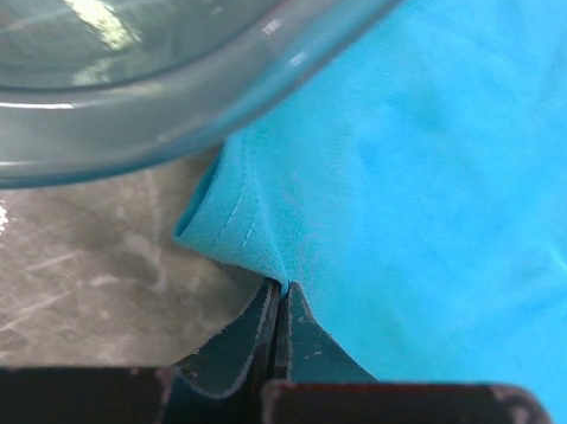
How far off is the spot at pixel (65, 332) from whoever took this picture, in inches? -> 6.0 in
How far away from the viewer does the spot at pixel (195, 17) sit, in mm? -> 154 mm
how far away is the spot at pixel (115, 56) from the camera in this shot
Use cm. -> 14.6 cm
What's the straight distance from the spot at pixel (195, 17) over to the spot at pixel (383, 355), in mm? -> 159 mm
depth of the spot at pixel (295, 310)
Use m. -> 0.113 m
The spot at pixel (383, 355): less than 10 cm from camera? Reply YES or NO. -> NO
